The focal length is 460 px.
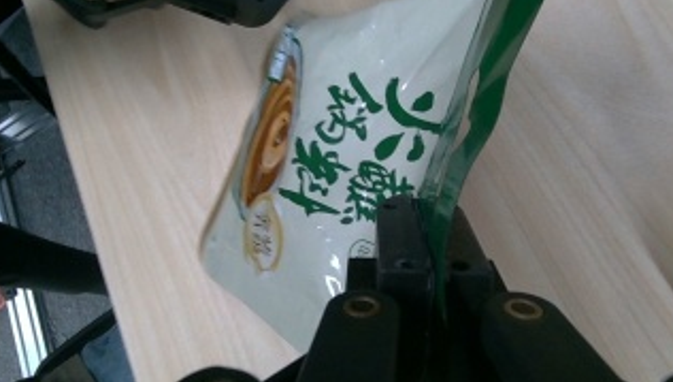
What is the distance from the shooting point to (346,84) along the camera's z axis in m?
0.195

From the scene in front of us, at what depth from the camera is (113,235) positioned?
24.2 cm

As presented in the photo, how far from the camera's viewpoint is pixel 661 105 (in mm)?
161

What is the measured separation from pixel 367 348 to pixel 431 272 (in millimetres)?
23

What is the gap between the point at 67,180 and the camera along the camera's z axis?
117.3cm

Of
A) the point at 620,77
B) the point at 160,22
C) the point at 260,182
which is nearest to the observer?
the point at 620,77

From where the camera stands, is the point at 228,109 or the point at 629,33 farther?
the point at 228,109

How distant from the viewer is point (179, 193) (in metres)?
0.232

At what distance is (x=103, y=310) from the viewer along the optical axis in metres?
1.127

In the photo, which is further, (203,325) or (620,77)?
(203,325)

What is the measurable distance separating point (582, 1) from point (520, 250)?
0.101m

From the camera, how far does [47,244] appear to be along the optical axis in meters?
0.433

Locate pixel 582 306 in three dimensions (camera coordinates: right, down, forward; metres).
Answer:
(0.089, 0.042, 0.161)

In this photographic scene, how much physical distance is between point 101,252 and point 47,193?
1123 mm

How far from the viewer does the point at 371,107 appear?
190 millimetres

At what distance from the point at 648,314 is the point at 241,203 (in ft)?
0.553

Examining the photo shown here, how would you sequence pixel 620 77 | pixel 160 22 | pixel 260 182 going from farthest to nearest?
pixel 160 22, pixel 260 182, pixel 620 77

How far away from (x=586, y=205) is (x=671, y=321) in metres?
0.048

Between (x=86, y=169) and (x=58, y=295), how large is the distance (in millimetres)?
1111

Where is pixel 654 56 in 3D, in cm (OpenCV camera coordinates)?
(11.8, -5.0, 16.4)

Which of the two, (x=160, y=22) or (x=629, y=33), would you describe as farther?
(x=160, y=22)

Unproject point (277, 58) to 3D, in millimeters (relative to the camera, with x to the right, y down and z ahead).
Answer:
(-27, -61, 217)

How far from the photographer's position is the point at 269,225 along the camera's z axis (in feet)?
0.681
